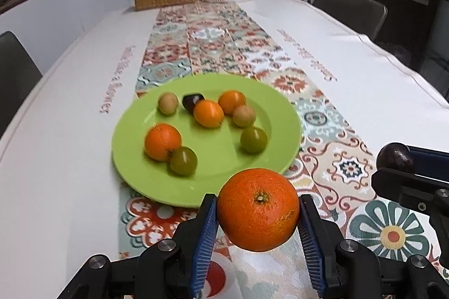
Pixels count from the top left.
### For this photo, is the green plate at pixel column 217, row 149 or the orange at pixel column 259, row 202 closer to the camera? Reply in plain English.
Closer: the orange

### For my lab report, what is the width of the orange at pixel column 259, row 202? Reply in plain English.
0.038m or so.

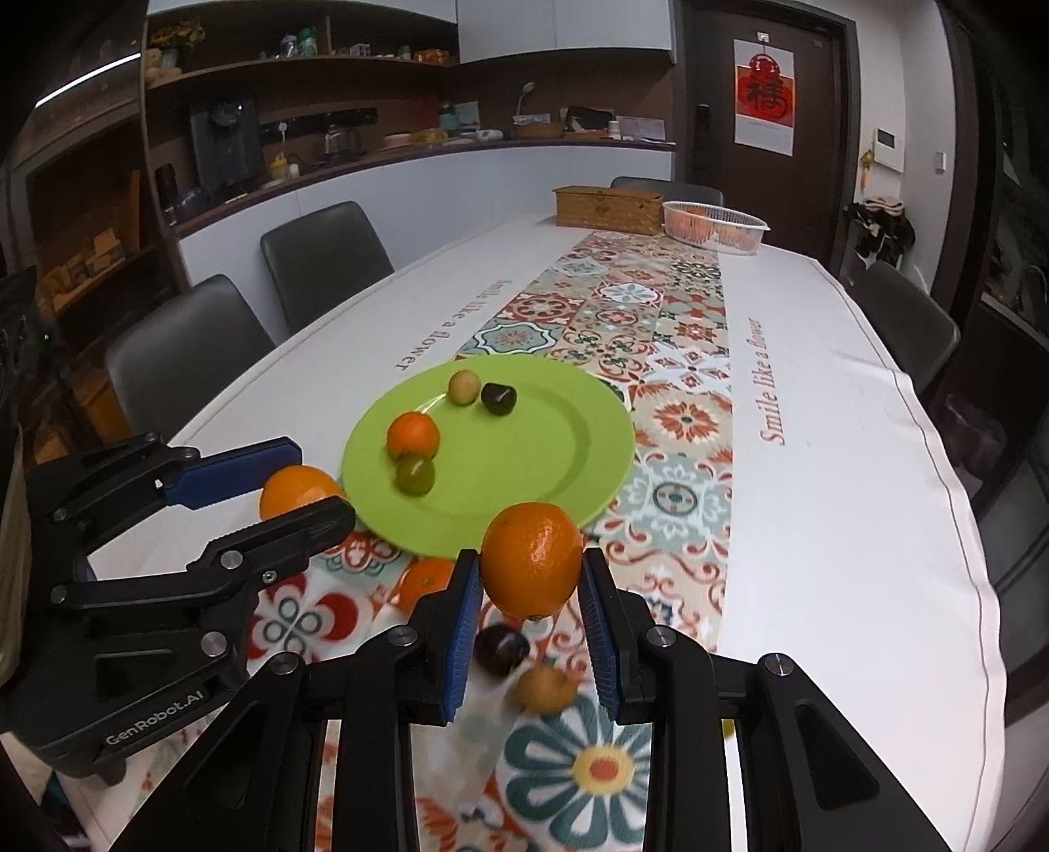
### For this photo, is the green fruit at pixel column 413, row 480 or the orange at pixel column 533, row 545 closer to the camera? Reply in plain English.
Closer: the orange

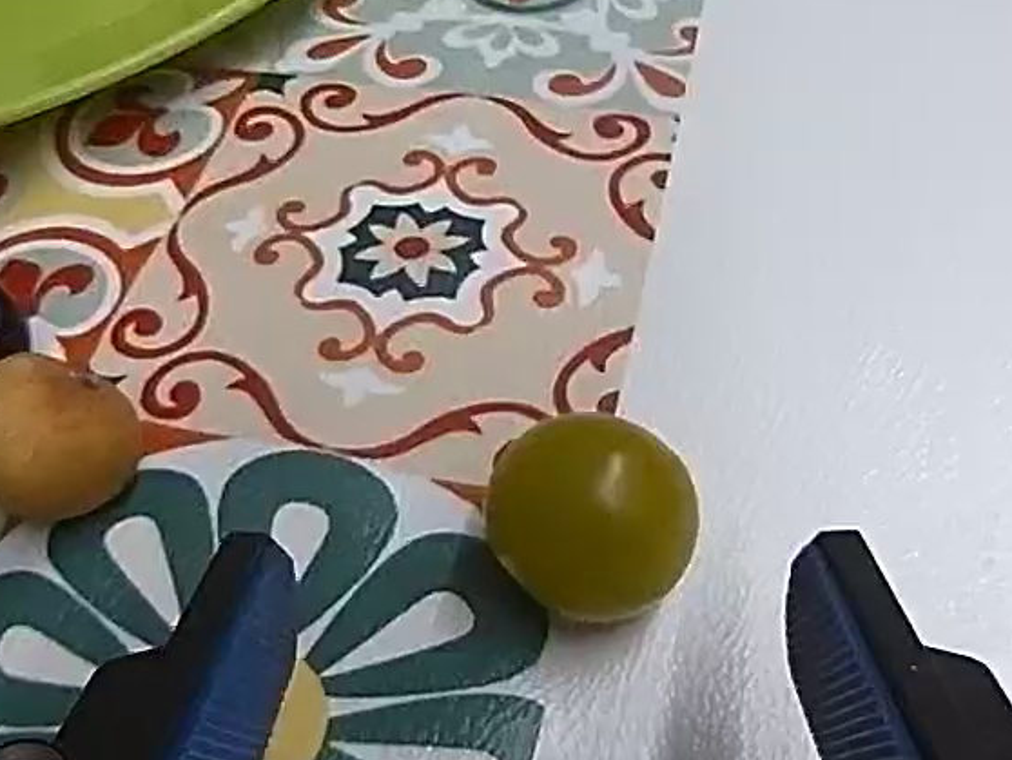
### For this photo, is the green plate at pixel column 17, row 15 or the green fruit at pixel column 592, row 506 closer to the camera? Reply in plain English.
Closer: the green fruit

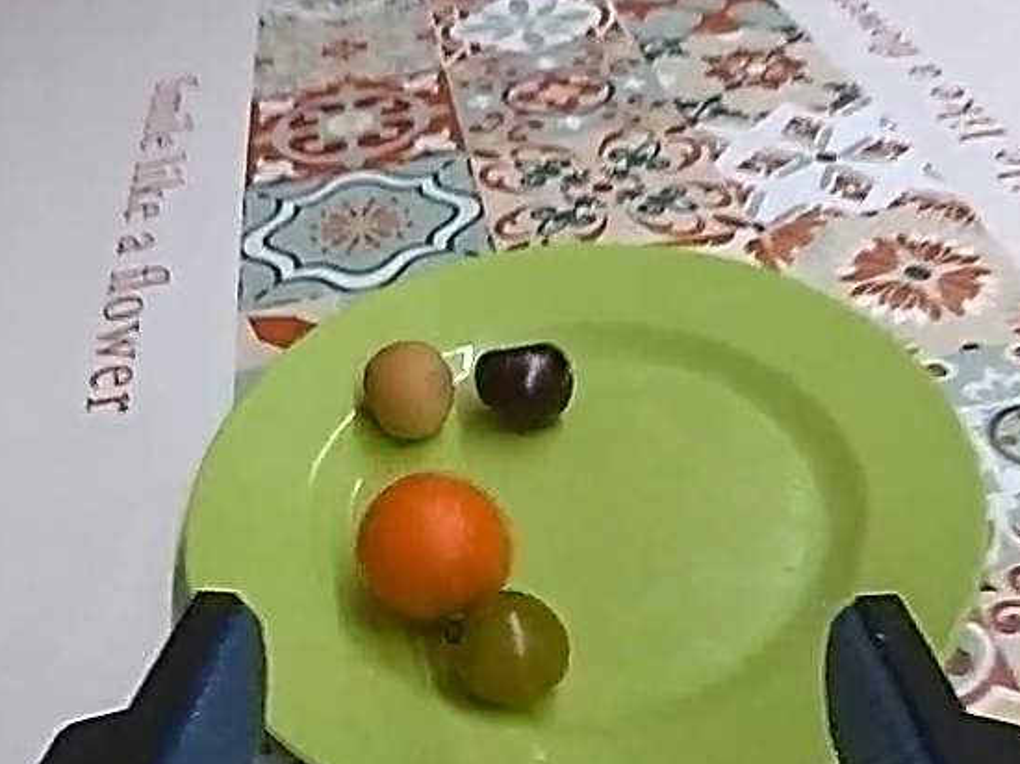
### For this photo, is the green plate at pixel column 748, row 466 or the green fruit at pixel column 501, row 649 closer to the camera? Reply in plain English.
Closer: the green fruit

